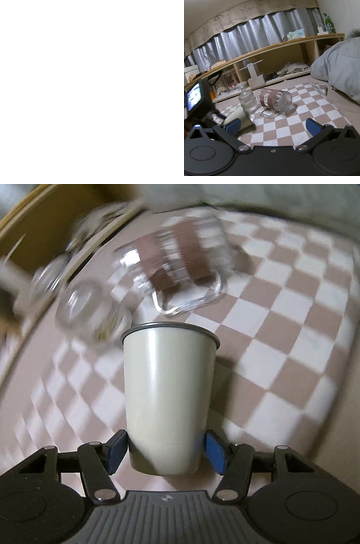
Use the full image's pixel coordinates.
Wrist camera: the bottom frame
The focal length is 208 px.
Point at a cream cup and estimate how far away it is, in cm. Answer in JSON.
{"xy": [168, 394], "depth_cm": 12.2}
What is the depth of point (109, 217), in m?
0.516
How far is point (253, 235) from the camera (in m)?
0.225
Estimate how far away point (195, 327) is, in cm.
12.1
